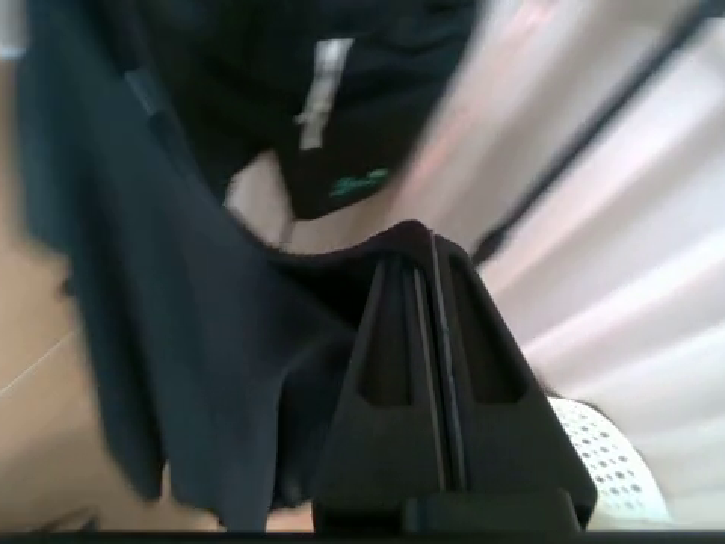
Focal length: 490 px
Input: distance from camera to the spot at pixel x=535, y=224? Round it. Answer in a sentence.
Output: The depth is 0.90 m.
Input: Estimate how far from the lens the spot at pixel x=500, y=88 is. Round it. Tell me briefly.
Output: 0.77 m, roughly.
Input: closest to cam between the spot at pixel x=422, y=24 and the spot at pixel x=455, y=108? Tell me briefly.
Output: Going with the spot at pixel x=422, y=24.
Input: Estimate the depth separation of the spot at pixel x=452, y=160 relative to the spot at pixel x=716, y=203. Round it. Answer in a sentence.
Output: The spot at pixel x=452, y=160 is farther by 0.23 m.
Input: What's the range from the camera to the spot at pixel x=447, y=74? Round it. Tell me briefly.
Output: Depth: 0.71 m.
